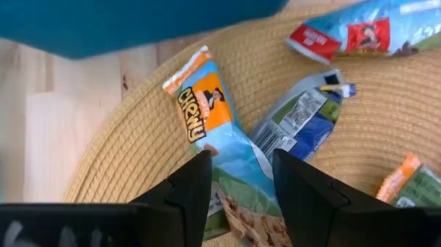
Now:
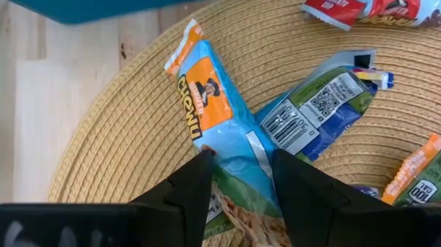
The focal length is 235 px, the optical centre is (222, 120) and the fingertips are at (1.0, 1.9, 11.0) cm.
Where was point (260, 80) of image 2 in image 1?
[251, 107]
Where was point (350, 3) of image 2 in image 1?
[328, 41]
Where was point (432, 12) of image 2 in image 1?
[403, 44]
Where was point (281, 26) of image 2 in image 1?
[268, 57]
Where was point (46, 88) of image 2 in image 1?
[54, 118]
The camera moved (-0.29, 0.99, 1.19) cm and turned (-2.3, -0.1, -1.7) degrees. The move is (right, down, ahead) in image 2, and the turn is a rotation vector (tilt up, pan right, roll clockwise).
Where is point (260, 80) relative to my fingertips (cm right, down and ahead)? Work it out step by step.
Match in image 1: (251, 107)
Lens distortion: small
Corrected for the turn = (251, 107) rotated by (2.3, 0.1, 1.7) degrees = (252, 98)
Parallax in y = 98 - 80 = 18 px
Pixels from centre = 98 - 120 = -22 px
Depth = (focal length * move down - pixels from centre * move ahead) / parallax = (235 * 0.99 - (-22) * 1.19) / 18 = (232.65 - (-26.18)) / 18 = 258.83 / 18 = 14.4 cm
Right of the camera = (x - centre x) * depth / focal length = (260 - 222) * 14.4 / 235 = 2.3 cm
Down from the camera = (y - centre y) * depth / focal length = (80 - 120) * 14.4 / 235 = -2.5 cm
From the fingertips = (right, down, depth) - fingertips = (2.3, -2.5, 14.4) - (1.0, 1.9, 11.0) = (1.3, -4.4, 3.4) cm
Is that point where the fingertips would close? no
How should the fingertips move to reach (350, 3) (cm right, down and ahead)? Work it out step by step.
Match in image 1: (328, 41)
Lens distortion: small
Corrected for the turn = (328, 41) rotated by (2.3, 0.1, 1.7) degrees = (332, 34)
Parallax in y = 34 - 3 = 31 px
Pixels from centre = 34 - 120 = -86 px
Depth = (focal length * move down - pixels from centre * move ahead) / parallax = (235 * 0.99 - (-86) * 1.19) / 31 = (232.65 - (-102.34)) / 31 = 334.99 / 31 = 10.8 cm
Right of the camera ≈ 6.0 cm
Down from the camera ≈ -5.5 cm
From the fingertips = (right, down, depth) - fingertips = (6.0, -5.5, 10.8) - (1.0, 1.9, 11.0) = (5.0, -7.4, -0.2) cm
Is that point where the fingertips would close? no
